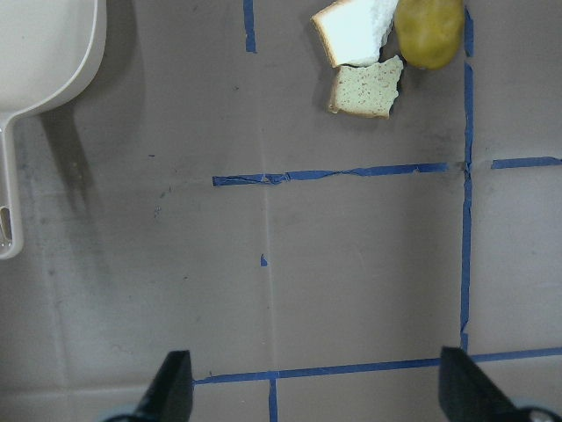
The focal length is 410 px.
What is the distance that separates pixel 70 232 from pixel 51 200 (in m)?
0.041

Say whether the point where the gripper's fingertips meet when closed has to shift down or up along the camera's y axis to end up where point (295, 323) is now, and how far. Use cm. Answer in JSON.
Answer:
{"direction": "down", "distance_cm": 7.8}

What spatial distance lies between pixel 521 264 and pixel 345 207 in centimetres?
22.6

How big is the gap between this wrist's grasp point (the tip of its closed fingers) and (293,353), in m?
0.355

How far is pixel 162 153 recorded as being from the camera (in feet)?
1.479

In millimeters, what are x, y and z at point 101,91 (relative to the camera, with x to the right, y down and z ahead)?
(-195, -128, 438)

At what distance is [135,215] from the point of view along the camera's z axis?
18.14 inches

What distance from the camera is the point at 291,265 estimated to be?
18.81 inches

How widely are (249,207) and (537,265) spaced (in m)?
0.353

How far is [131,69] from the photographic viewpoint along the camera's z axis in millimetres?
435

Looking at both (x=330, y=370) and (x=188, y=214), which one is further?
(x=330, y=370)

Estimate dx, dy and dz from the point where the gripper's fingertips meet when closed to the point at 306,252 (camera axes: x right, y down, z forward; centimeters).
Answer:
(1.5, -0.9, 31.6)

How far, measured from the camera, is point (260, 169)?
0.458 metres

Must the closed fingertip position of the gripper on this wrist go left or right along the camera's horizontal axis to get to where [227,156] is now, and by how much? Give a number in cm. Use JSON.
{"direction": "left", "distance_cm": 7.3}

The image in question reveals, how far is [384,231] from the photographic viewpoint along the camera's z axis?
1.562 feet

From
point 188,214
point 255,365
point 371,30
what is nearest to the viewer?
point 371,30

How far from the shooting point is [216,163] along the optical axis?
455 mm

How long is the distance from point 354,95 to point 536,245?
0.285 m

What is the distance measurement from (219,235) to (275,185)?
0.086m

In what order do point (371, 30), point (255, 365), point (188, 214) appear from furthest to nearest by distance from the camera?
point (255, 365)
point (188, 214)
point (371, 30)

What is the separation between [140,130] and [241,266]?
0.620 feet

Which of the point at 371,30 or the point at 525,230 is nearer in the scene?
the point at 371,30

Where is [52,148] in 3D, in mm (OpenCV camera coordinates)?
(-252, -69, 445)

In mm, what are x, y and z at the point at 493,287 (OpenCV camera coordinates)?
(255, 92, 493)

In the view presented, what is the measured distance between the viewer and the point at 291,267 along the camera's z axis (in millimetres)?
478

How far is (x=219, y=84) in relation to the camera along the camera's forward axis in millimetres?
442

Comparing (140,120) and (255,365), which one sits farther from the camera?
(255,365)
